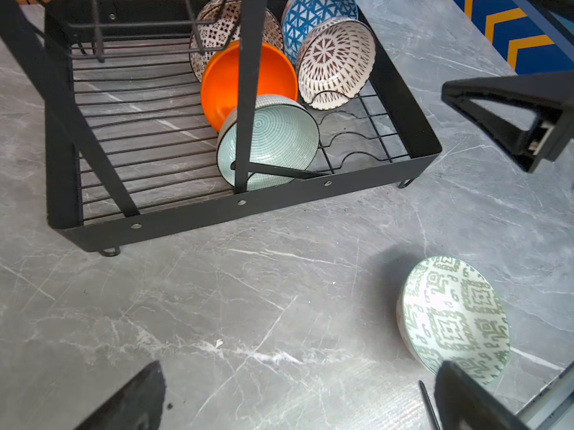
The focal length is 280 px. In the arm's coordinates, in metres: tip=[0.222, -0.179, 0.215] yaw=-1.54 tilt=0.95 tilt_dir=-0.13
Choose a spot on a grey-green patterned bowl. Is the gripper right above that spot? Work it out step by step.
Grey-green patterned bowl: pixel (451, 315)
Spot straight below the gripper: (254, 372)
Error right in the picture ≈ 0.223 m
Error up in the picture ≈ 0.052 m
Picture right, in the arm's axes = (cos(yaw), sin(yaw)) = (cos(-1.54), sin(-1.54)) = (0.031, -1.000)
Picture up, in the arm's axes = (-sin(yaw), cos(yaw)) = (1.000, 0.031)
Move = error right × picture right + error up × picture up = 0.223 × (0.031, -1.000) + 0.052 × (1.000, 0.031) = (0.059, -0.221) m
Goal = tip + move = (0.222, -0.179) + (0.059, -0.221) = (0.281, -0.400) m
Distance to move = √(0.059² + (-0.221)²) = 0.229 m
Lined up (within 0.02 m)? 0.229 ≥ 0.02, so no
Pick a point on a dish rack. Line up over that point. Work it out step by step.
Dish rack: pixel (135, 184)
Spot straight below the gripper: (254, 372)
Error right in the picture ≈ -0.148 m
Error up in the picture ≈ 0.183 m
Picture right, in the arm's axes = (cos(yaw), sin(yaw)) = (cos(-1.54), sin(-1.54)) = (0.031, -1.000)
Picture up, in the arm's axes = (-sin(yaw), cos(yaw)) = (1.000, 0.031)
Move = error right × picture right + error up × picture up = -0.148 × (0.031, -1.000) + 0.183 × (1.000, 0.031) = (0.178, 0.154) m
Goal = tip + move = (0.222, -0.179) + (0.178, 0.154) = (0.400, -0.025) m
Distance to move = √(0.178² + 0.154²) = 0.235 m
Lined up before moving (within 0.02 m)? 0.235 ≥ 0.02, so no
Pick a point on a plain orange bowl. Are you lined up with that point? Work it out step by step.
Plain orange bowl: pixel (277, 71)
Spot straight below the gripper: (254, 372)
Error right in the picture ≈ 0.001 m
Error up in the picture ≈ 0.295 m
Picture right, in the arm's axes = (cos(yaw), sin(yaw)) = (cos(-1.54), sin(-1.54)) = (0.031, -1.000)
Picture up, in the arm's axes = (-sin(yaw), cos(yaw)) = (1.000, 0.031)
Move = error right × picture right + error up × picture up = 0.001 × (0.031, -1.000) + 0.295 × (1.000, 0.031) = (0.295, 0.008) m
Goal = tip + move = (0.222, -0.179) + (0.295, 0.008) = (0.517, -0.171) m
Distance to move = √(0.295² + 0.008²) = 0.295 m
Lined up (within 0.02 m)? 0.295 ≥ 0.02, so no
